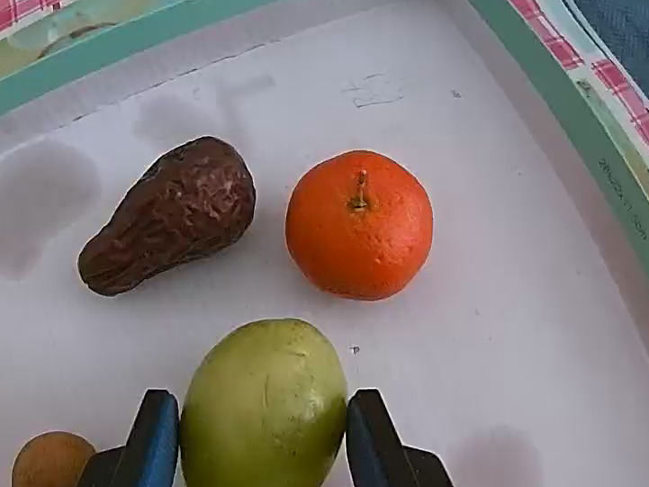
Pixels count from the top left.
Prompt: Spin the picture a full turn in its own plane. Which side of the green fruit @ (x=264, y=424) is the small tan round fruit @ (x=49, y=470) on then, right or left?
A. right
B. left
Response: B. left

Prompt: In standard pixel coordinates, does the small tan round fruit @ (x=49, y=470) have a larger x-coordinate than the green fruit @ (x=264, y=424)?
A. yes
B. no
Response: B. no

